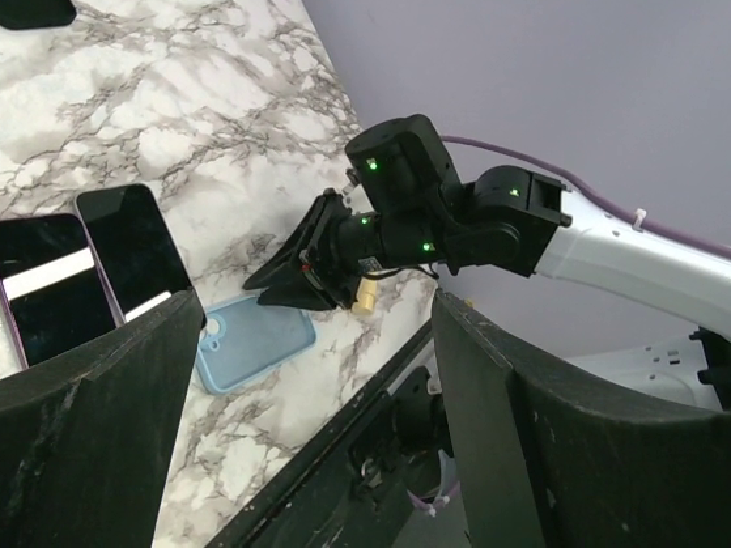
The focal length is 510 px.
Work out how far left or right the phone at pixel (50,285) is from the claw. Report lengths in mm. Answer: 208 mm left
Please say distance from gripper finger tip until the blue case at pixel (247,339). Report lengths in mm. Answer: About 379 mm
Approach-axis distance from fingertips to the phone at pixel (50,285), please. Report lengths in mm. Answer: About 136 mm
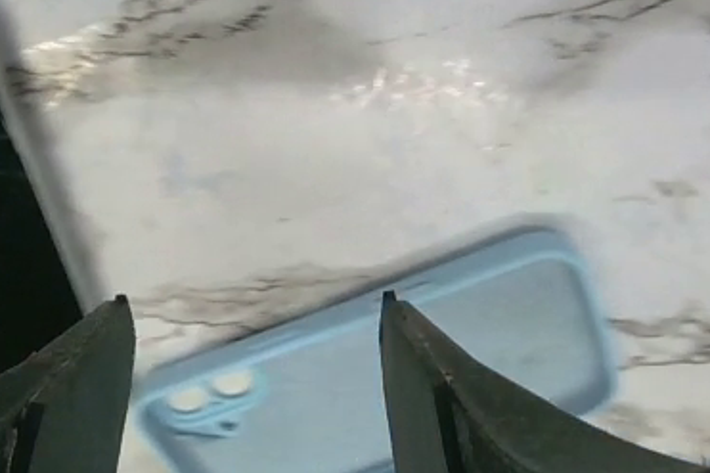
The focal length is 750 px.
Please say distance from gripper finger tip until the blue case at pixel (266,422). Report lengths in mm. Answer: About 127 mm
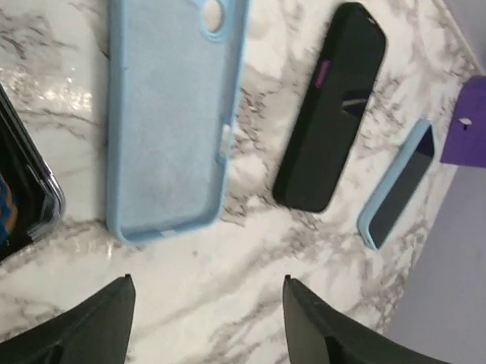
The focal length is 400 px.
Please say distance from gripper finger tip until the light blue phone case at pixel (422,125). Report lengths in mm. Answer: About 397 mm
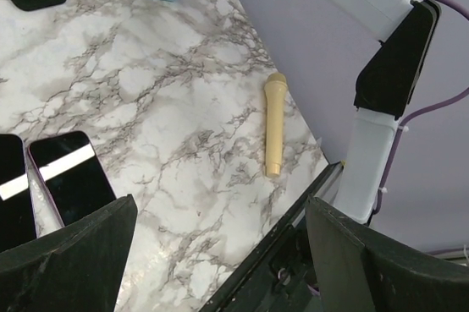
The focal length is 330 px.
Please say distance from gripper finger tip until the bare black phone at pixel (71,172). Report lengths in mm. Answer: About 307 mm
